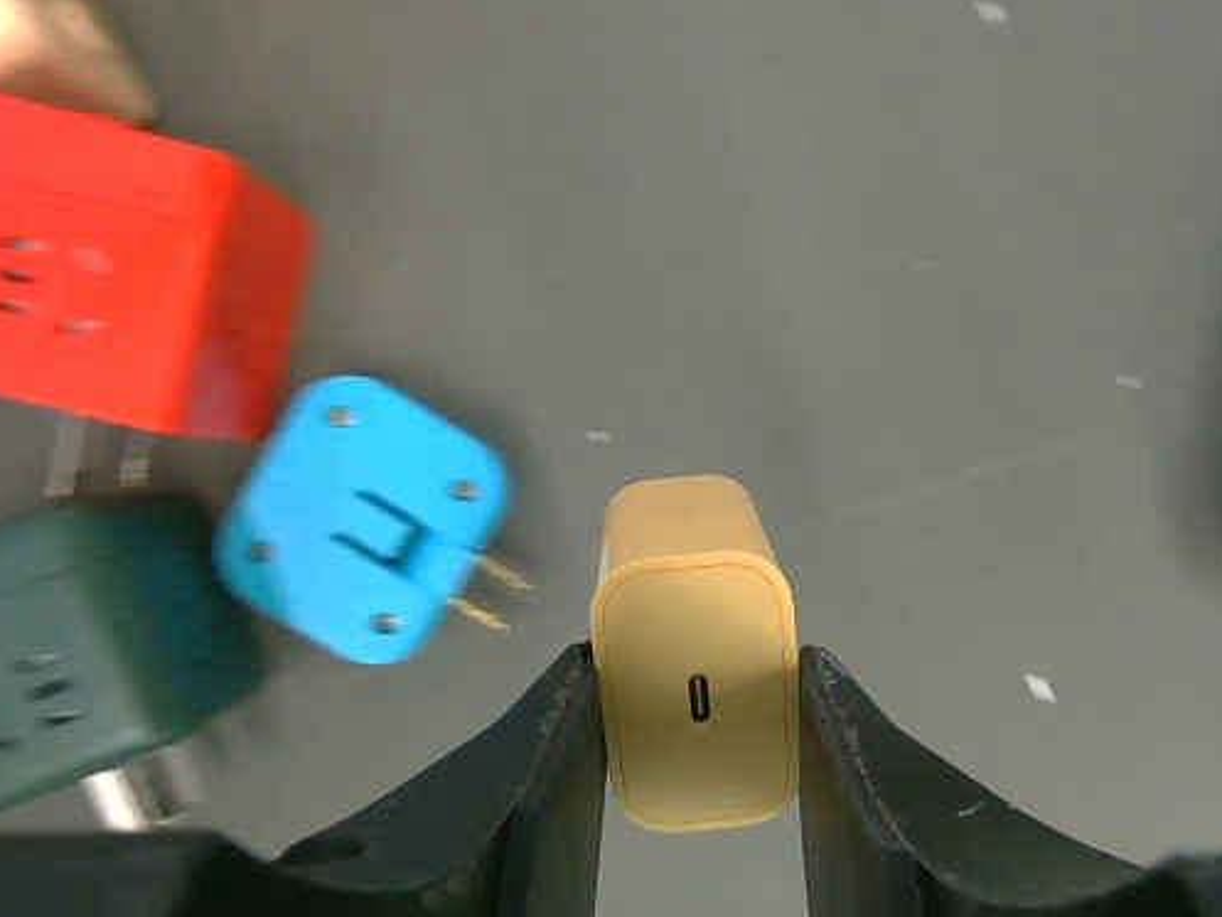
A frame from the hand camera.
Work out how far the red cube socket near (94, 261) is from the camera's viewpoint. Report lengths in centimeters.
That's 19 cm.
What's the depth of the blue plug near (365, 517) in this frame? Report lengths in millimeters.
It's roughly 242 mm from the lens.
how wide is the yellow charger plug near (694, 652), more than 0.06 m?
No.
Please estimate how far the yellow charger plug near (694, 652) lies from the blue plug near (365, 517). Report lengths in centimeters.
I get 14 cm.
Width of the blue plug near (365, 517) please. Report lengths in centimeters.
Best guess: 6 cm.
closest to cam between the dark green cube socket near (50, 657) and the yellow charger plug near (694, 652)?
I'd say the yellow charger plug.
